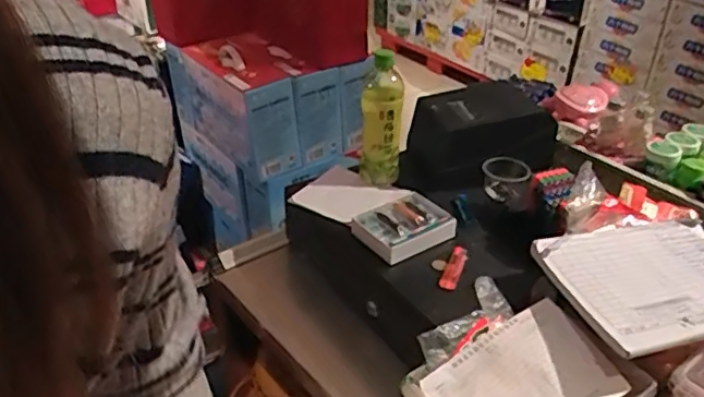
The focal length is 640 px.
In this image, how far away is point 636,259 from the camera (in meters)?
0.825

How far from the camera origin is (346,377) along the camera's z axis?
875 mm

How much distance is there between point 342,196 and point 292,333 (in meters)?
0.232

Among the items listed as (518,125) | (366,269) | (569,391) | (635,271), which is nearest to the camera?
(569,391)

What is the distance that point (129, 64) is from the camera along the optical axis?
0.867 feet

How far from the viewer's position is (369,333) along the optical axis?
905mm

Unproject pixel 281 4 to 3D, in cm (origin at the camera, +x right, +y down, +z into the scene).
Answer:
(-15.3, -42.2, 138.7)

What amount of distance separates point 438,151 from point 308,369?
0.404 metres

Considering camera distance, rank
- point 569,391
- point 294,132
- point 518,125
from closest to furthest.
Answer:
point 569,391 < point 518,125 < point 294,132

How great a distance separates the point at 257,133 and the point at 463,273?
0.664m

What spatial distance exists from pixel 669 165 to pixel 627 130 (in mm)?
91

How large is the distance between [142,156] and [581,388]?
596 mm

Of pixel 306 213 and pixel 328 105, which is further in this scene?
pixel 328 105

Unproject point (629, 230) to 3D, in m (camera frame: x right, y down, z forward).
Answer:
(0.377, 0.044, 0.865)

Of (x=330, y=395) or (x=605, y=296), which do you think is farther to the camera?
(x=330, y=395)

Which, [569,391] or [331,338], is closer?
[569,391]

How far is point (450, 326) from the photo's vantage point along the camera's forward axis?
2.475 feet

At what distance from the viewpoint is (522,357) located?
28.82 inches

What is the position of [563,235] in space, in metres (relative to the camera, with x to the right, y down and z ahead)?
(0.281, 0.048, 0.844)

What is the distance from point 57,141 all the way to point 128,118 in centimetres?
4.3

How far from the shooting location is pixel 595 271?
78.6 cm

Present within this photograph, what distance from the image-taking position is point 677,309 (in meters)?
0.741

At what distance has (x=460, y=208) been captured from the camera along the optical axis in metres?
0.983
